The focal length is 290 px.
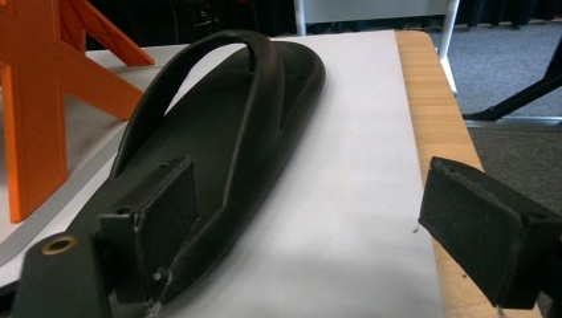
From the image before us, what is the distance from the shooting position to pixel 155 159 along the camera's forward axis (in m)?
0.182

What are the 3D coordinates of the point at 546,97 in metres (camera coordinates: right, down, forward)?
(1.114, -0.257, 1.199)

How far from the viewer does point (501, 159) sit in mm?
984

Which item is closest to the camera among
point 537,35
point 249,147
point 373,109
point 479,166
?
point 249,147

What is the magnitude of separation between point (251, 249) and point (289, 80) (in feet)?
0.491

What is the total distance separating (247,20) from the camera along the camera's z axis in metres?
1.882

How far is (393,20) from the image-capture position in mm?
1733

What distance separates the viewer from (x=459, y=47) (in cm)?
169.7

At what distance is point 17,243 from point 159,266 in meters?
0.160

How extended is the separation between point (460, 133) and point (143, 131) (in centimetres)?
23.6

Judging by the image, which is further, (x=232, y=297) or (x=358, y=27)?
(x=358, y=27)

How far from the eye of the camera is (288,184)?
0.185m

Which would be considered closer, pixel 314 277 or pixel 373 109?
pixel 314 277

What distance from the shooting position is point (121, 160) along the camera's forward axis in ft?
0.575

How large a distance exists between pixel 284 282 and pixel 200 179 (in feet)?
0.240

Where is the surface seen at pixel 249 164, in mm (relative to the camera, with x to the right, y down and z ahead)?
(-17, 3, 156)

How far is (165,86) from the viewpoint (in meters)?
0.204
